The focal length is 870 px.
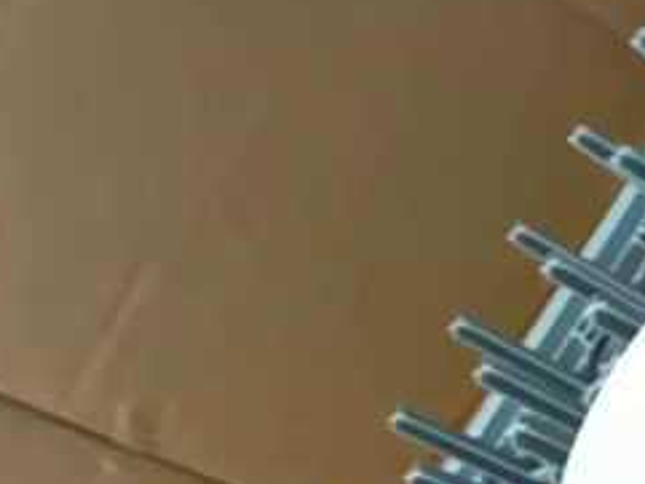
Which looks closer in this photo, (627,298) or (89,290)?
(627,298)

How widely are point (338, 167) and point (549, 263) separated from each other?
178 mm

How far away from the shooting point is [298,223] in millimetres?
529

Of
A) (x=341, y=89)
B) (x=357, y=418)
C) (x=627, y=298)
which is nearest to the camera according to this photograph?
(x=627, y=298)

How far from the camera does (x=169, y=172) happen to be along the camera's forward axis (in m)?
0.521

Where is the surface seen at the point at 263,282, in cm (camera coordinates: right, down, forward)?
(-3.2, 2.4, 54.0)

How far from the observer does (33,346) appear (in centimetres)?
55.0

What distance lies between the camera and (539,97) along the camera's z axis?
1.654 ft

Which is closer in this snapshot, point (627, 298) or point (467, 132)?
point (627, 298)

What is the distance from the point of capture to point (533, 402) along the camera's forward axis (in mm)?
391

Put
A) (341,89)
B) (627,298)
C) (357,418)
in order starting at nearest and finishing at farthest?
(627,298), (341,89), (357,418)

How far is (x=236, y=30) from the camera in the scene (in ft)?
1.635

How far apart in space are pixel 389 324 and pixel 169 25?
0.700ft

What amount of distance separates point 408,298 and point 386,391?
6.4 cm

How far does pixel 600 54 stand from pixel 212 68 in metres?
0.222

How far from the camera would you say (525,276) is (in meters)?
0.536

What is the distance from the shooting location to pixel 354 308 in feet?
1.786

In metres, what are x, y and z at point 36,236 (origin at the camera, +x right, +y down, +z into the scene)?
(-0.153, -0.003, 0.532)

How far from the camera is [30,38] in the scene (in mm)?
501

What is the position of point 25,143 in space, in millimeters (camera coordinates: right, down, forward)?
(-154, -54, 517)

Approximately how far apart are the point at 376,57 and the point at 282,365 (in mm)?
196

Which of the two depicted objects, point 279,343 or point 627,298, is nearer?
point 627,298

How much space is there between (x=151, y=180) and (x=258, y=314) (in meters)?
0.099
